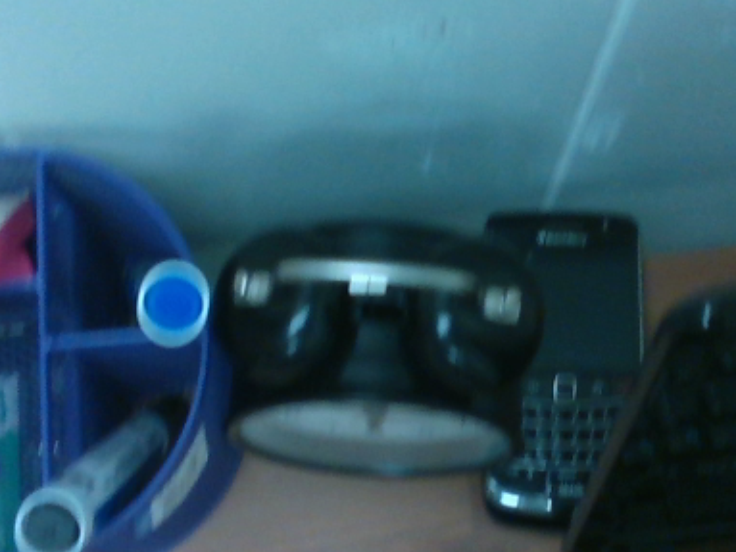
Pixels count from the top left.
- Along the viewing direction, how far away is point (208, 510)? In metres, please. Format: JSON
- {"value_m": 0.402}
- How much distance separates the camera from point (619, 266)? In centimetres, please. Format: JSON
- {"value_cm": 42.4}
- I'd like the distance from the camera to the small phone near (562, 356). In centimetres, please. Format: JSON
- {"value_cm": 41.5}
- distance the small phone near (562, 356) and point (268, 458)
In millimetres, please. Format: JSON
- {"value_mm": 111}
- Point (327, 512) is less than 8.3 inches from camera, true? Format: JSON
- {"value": false}
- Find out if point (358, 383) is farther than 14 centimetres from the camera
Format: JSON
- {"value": true}
